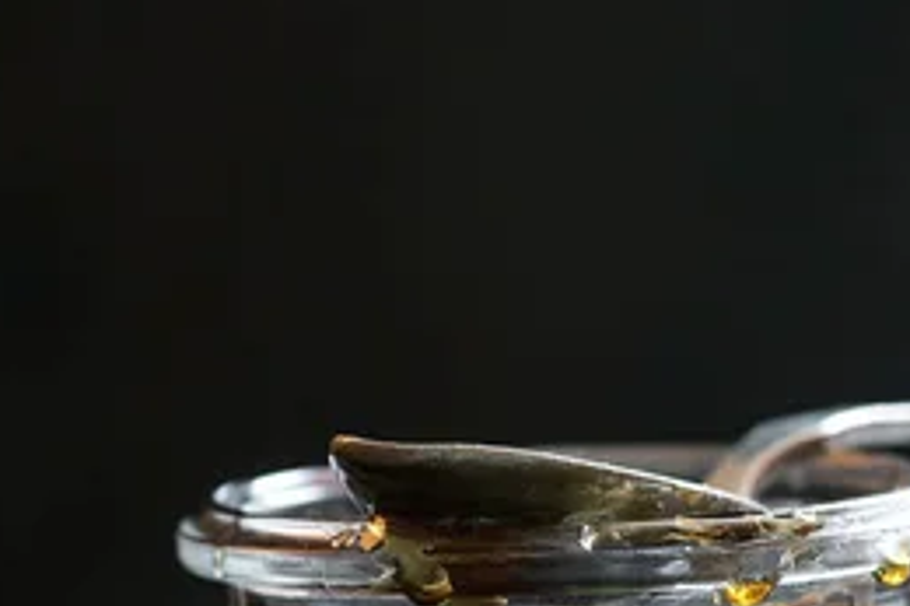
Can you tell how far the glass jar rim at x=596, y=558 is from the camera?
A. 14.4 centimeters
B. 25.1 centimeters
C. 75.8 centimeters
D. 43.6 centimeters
D

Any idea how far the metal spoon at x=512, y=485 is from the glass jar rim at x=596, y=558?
1.0 centimeters.

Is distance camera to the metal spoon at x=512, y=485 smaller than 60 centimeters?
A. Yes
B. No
A

